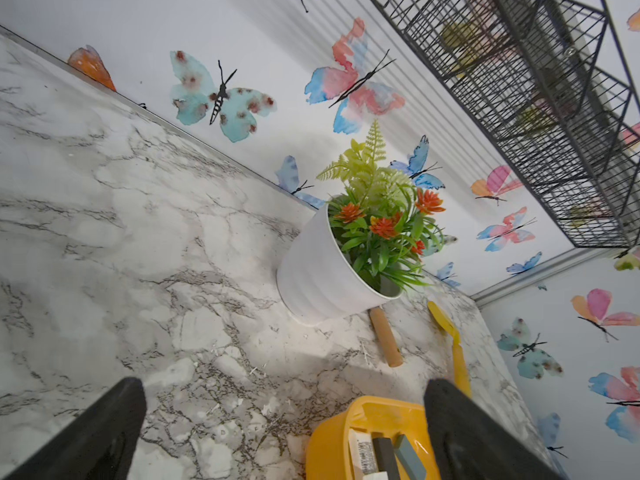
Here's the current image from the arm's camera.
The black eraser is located thirty-two centimetres from the end effector's fingertips.
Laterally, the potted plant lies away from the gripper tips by seven centimetres to the right.
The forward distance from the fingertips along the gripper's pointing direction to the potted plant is twenty centimetres.
